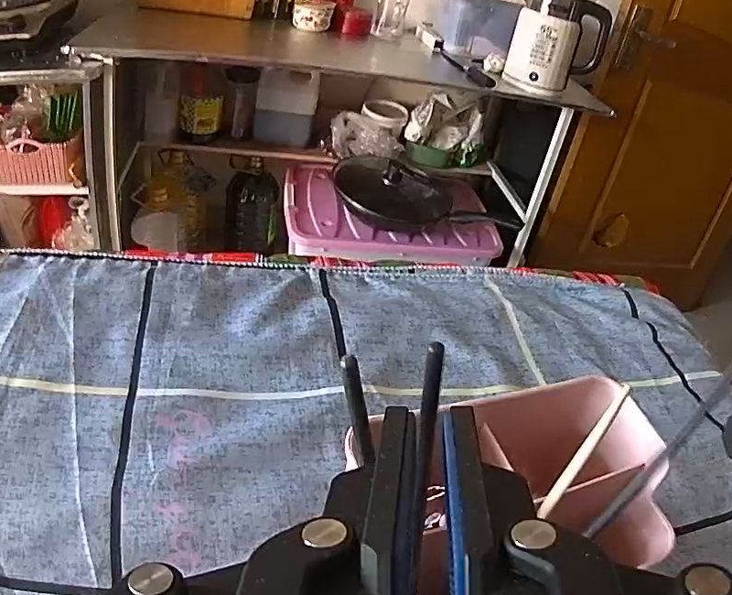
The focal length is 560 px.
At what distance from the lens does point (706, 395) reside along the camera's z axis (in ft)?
1.541

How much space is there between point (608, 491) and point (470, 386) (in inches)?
8.05

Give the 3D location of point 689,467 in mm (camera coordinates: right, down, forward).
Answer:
(264, 145, 396)

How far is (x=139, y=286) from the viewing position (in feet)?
1.524

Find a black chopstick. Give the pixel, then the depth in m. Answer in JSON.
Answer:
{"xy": [431, 387], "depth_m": 0.135}

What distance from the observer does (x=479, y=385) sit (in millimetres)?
447

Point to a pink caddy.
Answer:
(596,469)

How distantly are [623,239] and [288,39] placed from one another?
3.687 ft

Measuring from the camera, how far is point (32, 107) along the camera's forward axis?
101.1 cm

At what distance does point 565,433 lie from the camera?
27.5 cm

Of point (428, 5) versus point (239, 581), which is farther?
point (428, 5)

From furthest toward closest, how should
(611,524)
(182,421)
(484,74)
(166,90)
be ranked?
(166,90)
(484,74)
(182,421)
(611,524)

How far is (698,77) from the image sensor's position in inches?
48.96

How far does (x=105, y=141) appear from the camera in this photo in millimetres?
1061

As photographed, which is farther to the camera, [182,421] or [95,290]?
[95,290]

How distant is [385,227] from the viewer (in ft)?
4.274

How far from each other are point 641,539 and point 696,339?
0.394 metres

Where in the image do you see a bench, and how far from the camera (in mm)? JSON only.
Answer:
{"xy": [58, 442], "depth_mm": 333}

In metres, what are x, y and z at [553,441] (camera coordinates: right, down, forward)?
(0.096, 0.076, 0.275)

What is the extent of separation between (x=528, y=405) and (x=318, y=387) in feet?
0.635
